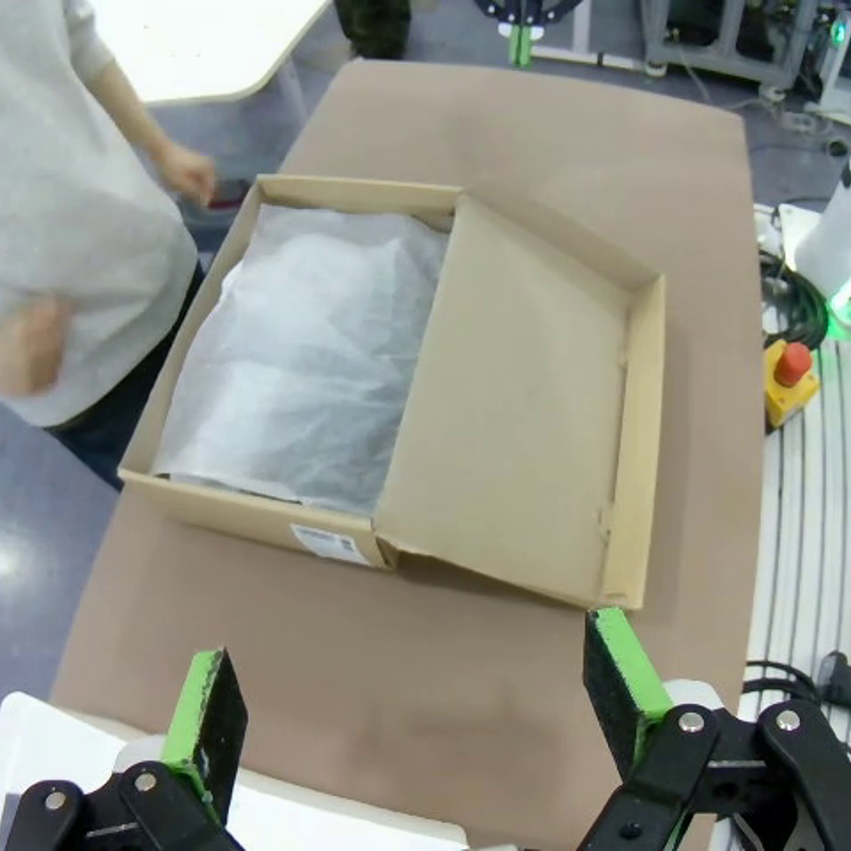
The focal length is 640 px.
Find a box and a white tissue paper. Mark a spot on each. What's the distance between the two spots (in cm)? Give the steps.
Box: at (523, 470), depth ≈ 51.4 cm
White tissue paper: at (298, 371), depth ≈ 53.4 cm
Gap in the image plane ≈ 20.5 cm
Depth gap = 53.4 − 51.4 = 2.0 cm
Total distance = √(gap in the image plane² + depth gap²) = √(20.5² + 2.0²) = 20.6 cm
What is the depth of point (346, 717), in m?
0.51
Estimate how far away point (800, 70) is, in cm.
190.0
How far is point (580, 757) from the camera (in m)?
0.48
